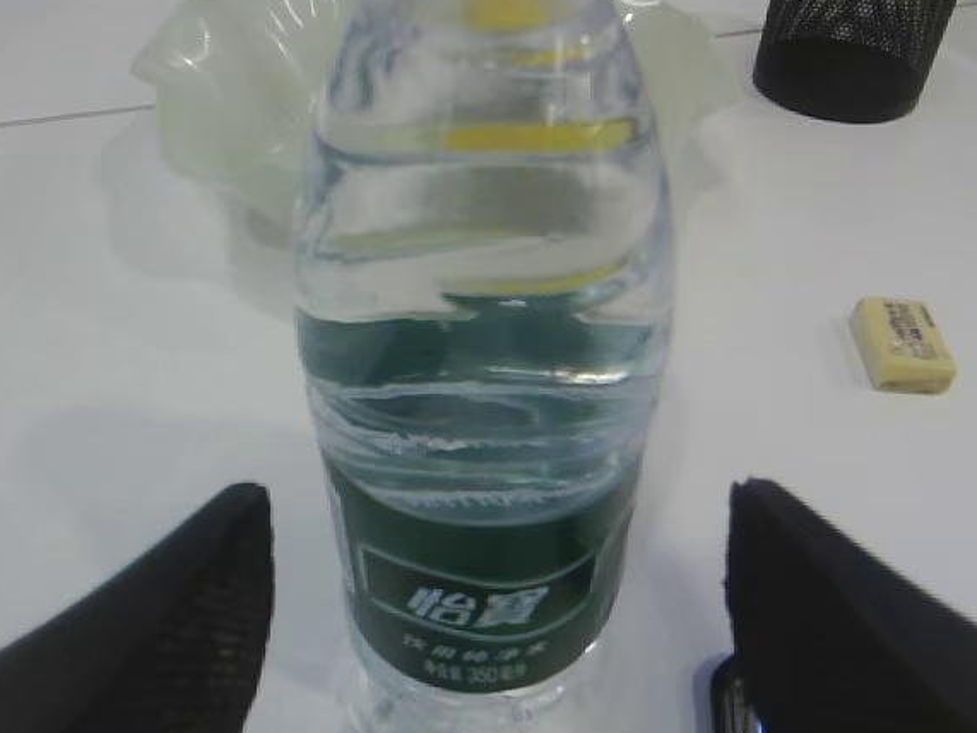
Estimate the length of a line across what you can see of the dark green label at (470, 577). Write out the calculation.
Actual span: about 5.1 cm
Edge pixels: (346, 576), (618, 580)
Span in the image = sqrt((618 - 346)^2 + (580 - 576)^2) = 272 px
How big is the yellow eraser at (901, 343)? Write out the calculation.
Actual span: about 3.3 cm
Edge pixels: (884, 298), (921, 393)
Span in the image = sqrt((921 - 884)^2 + (393 - 298)^2) = 102 px
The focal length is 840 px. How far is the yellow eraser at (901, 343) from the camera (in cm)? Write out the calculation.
Depth = focal length * actual span / span in the image = 840 * 3.3 / 102 = 27.2 cm
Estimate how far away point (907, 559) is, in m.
0.218
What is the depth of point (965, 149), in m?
0.380
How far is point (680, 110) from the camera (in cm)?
32.0
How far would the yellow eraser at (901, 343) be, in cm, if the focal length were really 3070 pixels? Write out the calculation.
Depth = focal length * actual span / span in the image = 3070 * 3.3 / 102 = 99.3 cm
